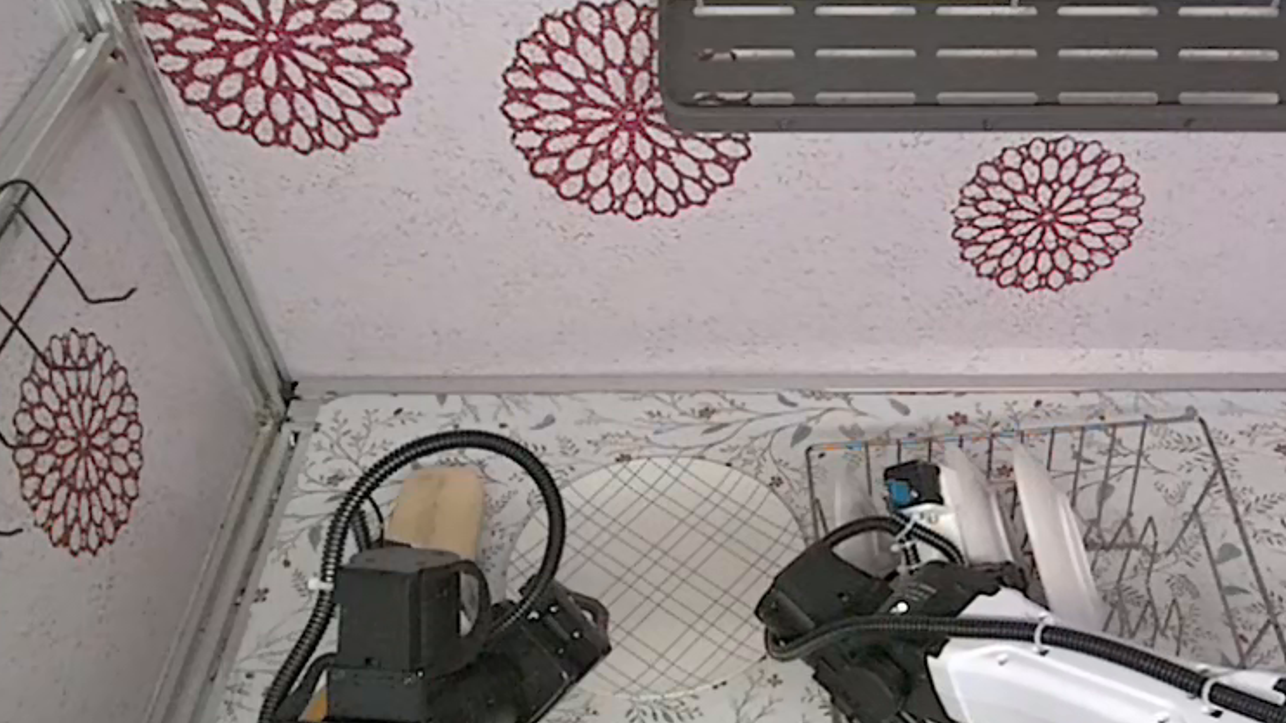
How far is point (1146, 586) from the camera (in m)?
1.065
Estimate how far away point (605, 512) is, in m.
1.142
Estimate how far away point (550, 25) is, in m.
0.992
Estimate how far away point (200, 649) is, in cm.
109.4
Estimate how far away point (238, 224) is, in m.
1.136
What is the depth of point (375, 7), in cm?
98.1
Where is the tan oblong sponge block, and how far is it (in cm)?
(437, 508), 108.9 cm
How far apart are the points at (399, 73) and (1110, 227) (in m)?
0.617
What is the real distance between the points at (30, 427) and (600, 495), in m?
0.433
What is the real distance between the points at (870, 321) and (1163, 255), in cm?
27.7
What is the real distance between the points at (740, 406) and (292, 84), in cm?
46.3
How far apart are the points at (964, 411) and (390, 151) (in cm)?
55.3
